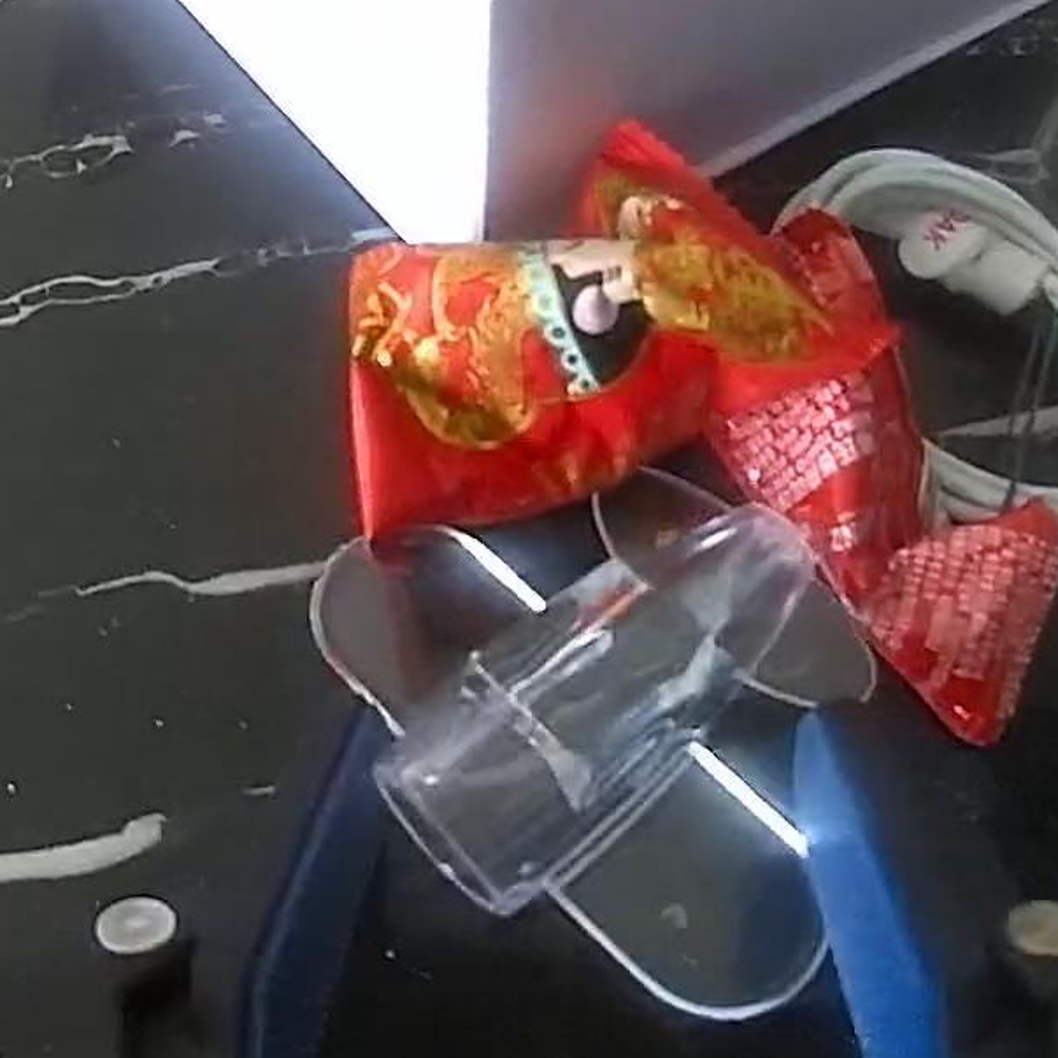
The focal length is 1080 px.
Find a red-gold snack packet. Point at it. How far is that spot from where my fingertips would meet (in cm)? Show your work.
Where the fingertips would meet: pixel (592, 707), depth ≈ 13.1 cm
Red-gold snack packet: pixel (518, 381), depth ≈ 12.2 cm
Ahead = object depth - fingertip depth = 12.2 - 13.1 = -0.9 cm
Right of the fingertips ≈ -0.8 cm
Down from the fingertips ≈ -4.0 cm
Straight-line distance = √(ahead² + right² + down²) = √((-0.9)² + (-0.8)² + (-4.0)²) = 4.2 cm
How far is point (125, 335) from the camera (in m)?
0.156
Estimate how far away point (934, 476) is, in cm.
14.4
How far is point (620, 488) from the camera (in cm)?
14.1
